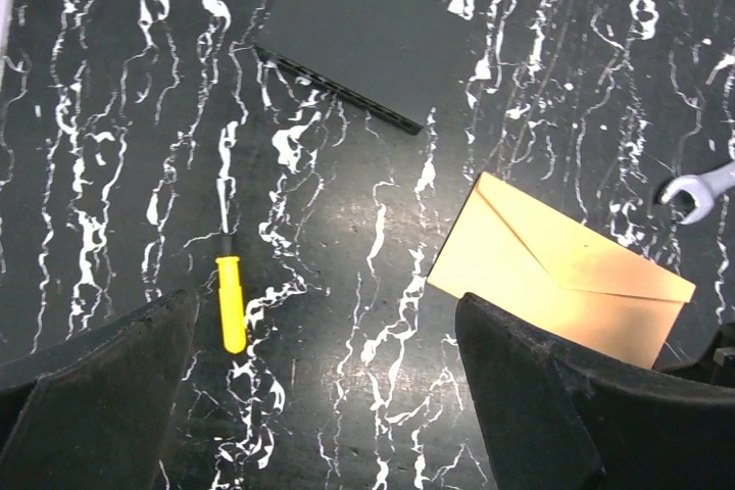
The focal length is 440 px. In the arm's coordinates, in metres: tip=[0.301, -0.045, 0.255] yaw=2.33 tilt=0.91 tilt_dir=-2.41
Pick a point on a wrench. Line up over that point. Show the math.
Wrench: pixel (708, 184)
Where the gripper would land: (316, 279)
Error right in the picture: about 0.351 m
Error up in the picture: about 0.086 m
Picture right, in the arm's axes = (cos(yaw), sin(yaw)) = (cos(2.33), sin(2.33)) = (-0.688, 0.725)
Picture up, in the arm's axes = (-sin(yaw), cos(yaw)) = (-0.725, -0.688)
Move = error right * picture right + error up * picture up = 0.351 * (-0.688, 0.725) + 0.086 * (-0.725, -0.688) = (-0.304, 0.195) m
New position = tip + move = (0.301, -0.045) + (-0.304, 0.195) = (-0.003, 0.150) m
Length of the move = sqrt((-0.304)^2 + 0.195^2) = 0.361 m
Lined up already (within 0.02 m)? 0.361 >= 0.02, so no
